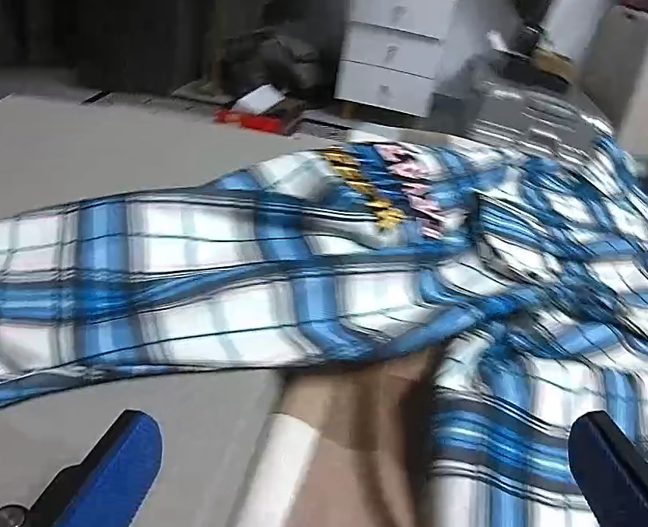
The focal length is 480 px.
How far is the spot at (518, 239) from me, looking through this camera? Roughly is fine.
Answer: Roughly 33 cm
Estimate how far the spot at (610, 314) lies from the spot at (459, 191) in the physical scene. Roughly is fine.
Answer: Roughly 14 cm
How much extra depth does the spot at (459, 191) have over the spot at (6, 294)? Roughly is fine.
Answer: Roughly 18 cm
what is distance of the spot at (610, 314) to the camera
Roughly is fine.
Answer: Roughly 30 cm
The spot at (272, 514) — depth? Roughly is fine.
Answer: Roughly 16 cm
Between the spot at (8, 89) and the spot at (272, 514), how far is it? Roughly is fine.
Answer: Roughly 210 cm
Looking at this photo, what's the depth of the spot at (8, 89)? Roughly is fine.
Answer: Roughly 160 cm
